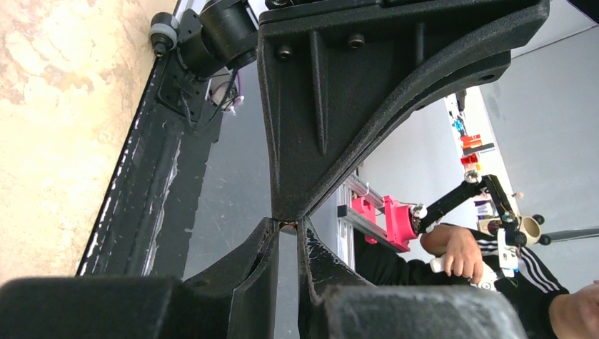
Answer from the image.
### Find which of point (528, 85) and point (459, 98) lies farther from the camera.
Point (528, 85).

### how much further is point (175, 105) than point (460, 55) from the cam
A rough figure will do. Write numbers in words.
Thirty-three centimetres.

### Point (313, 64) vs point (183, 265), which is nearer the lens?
Point (313, 64).

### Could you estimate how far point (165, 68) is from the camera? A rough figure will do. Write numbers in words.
Forty-four centimetres.

